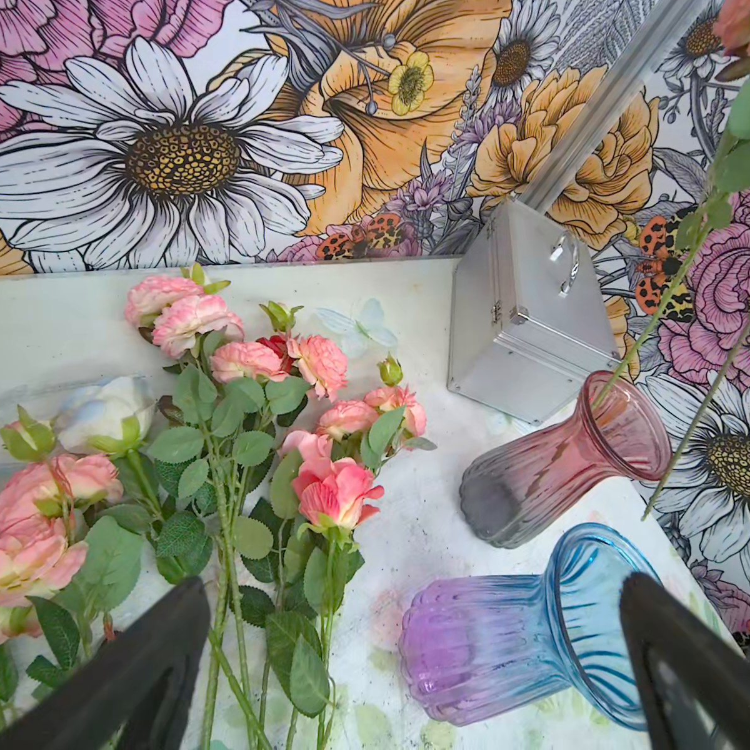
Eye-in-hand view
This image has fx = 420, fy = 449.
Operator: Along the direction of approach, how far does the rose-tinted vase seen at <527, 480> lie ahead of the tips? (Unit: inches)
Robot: roughly 11 in
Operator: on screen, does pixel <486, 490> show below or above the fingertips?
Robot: above
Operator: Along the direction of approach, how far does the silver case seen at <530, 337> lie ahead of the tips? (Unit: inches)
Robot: roughly 16 in
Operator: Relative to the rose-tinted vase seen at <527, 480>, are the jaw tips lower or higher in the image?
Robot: lower
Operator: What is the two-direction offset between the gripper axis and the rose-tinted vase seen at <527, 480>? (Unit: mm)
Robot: right: 109 mm, down: 205 mm
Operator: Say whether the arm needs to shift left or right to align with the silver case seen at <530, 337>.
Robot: right
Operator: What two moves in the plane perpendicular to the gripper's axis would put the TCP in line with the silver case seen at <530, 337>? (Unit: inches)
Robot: right: 5 in, down: 4 in
